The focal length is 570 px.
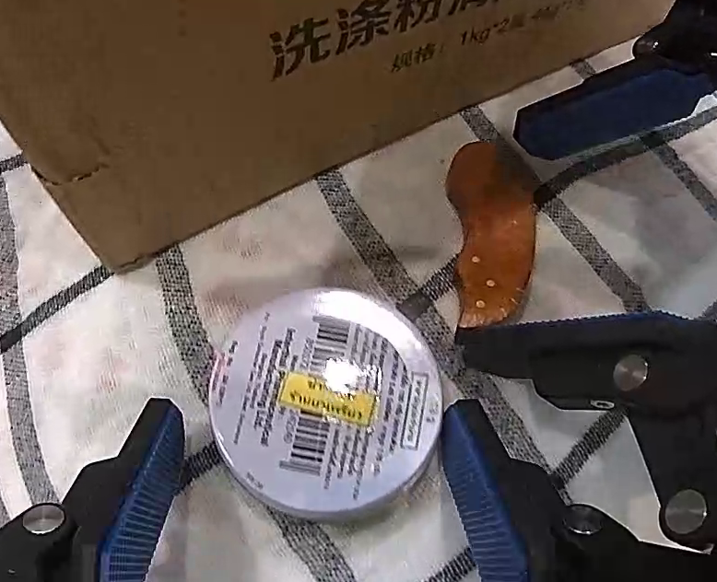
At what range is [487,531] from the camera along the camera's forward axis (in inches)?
3.42

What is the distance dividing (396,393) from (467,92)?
0.09m

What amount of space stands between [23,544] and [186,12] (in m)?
0.09

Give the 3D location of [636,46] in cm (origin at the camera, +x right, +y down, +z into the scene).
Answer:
(7.3, -6.2, 12.4)

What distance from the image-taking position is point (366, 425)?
11.2 cm

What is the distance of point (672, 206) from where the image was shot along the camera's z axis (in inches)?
6.27

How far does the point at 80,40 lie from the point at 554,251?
5.01 inches

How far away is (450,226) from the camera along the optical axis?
6.03 inches

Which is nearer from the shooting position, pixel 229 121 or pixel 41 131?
pixel 41 131

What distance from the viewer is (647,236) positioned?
0.508 feet

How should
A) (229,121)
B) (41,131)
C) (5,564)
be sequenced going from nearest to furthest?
(5,564), (41,131), (229,121)

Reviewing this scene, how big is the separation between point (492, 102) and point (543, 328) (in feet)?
0.30

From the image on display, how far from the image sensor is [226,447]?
4.29 inches

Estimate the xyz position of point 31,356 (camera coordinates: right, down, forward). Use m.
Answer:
(-0.086, 0.018, 0.132)

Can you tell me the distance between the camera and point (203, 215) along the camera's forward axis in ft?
0.47

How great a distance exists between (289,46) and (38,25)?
0.05 m

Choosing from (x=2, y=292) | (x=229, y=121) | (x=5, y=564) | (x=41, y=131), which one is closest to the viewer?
(x=5, y=564)

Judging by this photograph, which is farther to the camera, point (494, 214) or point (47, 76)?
point (494, 214)

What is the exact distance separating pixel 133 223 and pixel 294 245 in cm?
4.3

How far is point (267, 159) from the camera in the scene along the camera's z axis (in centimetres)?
13.5

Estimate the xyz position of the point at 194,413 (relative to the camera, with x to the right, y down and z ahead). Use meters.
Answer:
(-0.039, 0.030, 0.130)

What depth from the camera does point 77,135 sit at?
0.306 feet

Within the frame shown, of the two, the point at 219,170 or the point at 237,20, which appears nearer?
the point at 237,20
